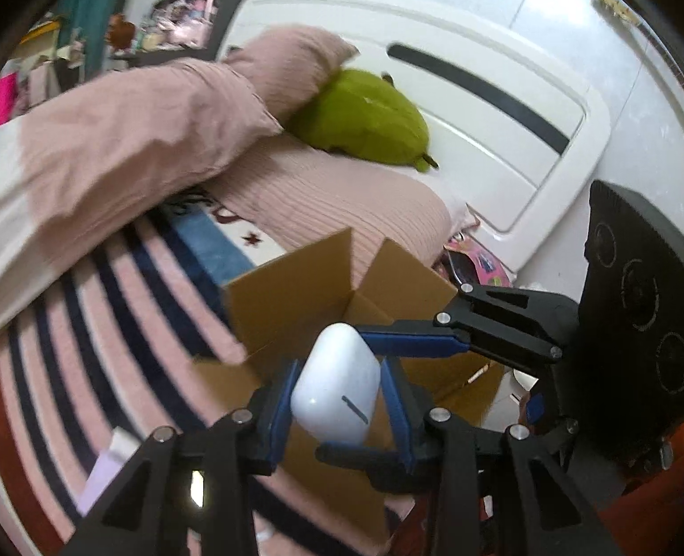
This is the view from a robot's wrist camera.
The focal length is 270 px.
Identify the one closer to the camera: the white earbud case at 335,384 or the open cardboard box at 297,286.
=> the white earbud case
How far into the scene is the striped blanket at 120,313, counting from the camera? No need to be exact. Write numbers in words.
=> twenty-eight centimetres
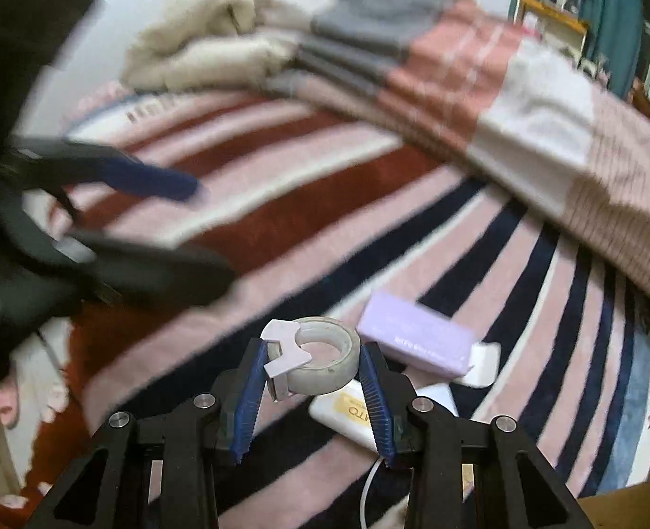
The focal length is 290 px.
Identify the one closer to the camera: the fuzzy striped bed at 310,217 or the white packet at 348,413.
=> the white packet
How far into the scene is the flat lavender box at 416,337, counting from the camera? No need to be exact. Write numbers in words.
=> nineteen centimetres
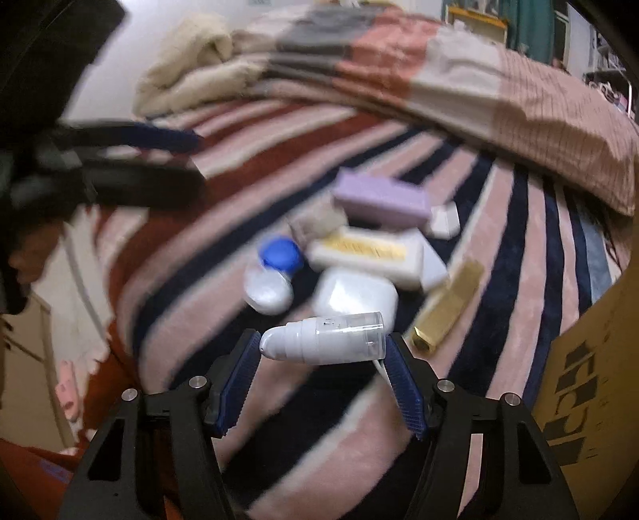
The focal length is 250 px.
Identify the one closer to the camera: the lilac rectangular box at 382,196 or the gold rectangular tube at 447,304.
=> the gold rectangular tube
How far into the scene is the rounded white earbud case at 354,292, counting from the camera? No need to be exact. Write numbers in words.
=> sixteen centimetres
